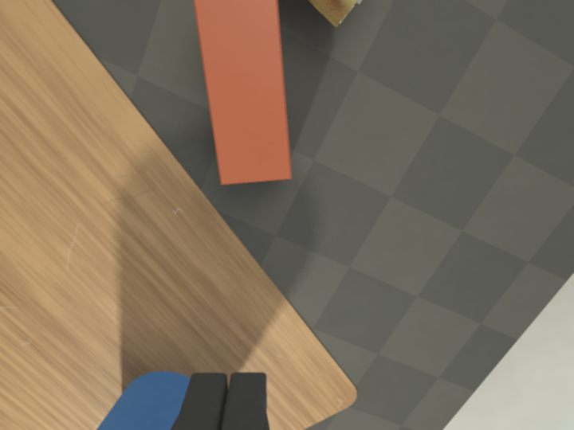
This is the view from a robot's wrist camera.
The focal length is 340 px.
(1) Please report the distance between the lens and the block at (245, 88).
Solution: 4.5 inches.
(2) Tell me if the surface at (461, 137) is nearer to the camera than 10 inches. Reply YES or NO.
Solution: YES.
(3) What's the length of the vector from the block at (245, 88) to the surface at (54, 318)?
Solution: 6.4 inches.
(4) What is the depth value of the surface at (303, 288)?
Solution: 7.1 inches.
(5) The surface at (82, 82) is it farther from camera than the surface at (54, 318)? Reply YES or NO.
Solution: NO.
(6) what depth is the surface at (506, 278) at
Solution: 7.1 inches.
